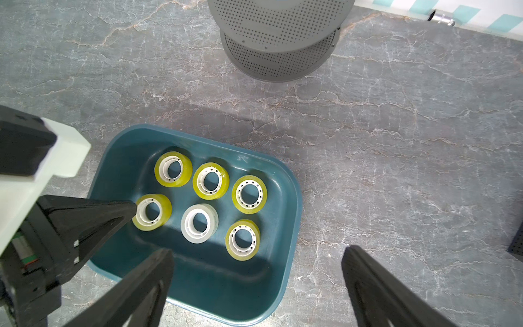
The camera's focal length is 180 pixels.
Question: Hey, how wide's the yellow roll seen at (242, 253)?
[A] 13 mm [B] 31 mm [C] 20 mm [D] 46 mm
Answer: D

Question: Give the 3D distance separating the grey spool seen at (269, 25) and the tape roll seen at (144, 224).
[A] 296 mm [B] 173 mm
Answer: A

Question: Need depth of the grey spool seen at (269, 25) from the camera.
[A] 231 mm [B] 116 mm
Answer: A

Question: Depth estimate for the tape roll seen at (144, 224), please.
[A] 1137 mm [B] 251 mm [C] 535 mm [D] 118 mm
Answer: B

